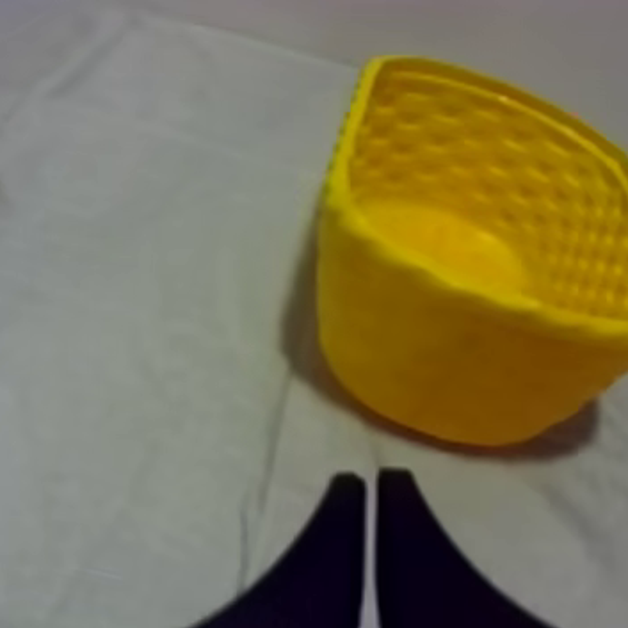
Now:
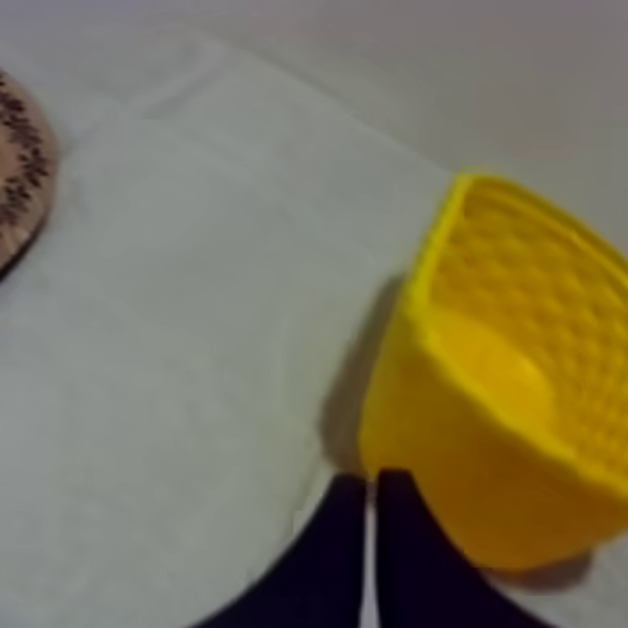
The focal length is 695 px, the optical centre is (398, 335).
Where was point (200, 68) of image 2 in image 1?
[95, 38]
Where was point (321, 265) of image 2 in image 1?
[253, 190]
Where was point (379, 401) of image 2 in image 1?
[329, 300]
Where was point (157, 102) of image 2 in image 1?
[58, 80]
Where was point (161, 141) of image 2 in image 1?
[69, 115]
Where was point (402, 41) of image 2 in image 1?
out of view
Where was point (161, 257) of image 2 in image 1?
[89, 223]
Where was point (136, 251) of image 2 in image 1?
[63, 225]
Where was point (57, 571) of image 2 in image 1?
[47, 557]
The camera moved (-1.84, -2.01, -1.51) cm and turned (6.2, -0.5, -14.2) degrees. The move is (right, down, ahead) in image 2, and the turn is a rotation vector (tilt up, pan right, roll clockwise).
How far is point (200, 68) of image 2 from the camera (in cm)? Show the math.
Match in image 1: (95, 38)
Lens distortion: too large to triangulate
Depth by eye ≈ 57.4 cm
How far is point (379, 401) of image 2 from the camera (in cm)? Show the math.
Match in image 1: (329, 300)
Lens distortion: small
Without the rotation = (329, 300) rotated by (-6.2, 0.5, 14.2) degrees = (337, 359)
Shift in x = 337 − 379 = -42 px
Pixels from centre = 337 − 398 = -61 px
Depth = (focal length × move right − pixels from centre × move ahead) ÷ shift = (695 × (-1.84) − (-61) × (-1.51)) ÷ (-42) = (-1278.8 − 92.11) ÷ (-42) = -1370.91 ÷ (-42) = 32.6 cm
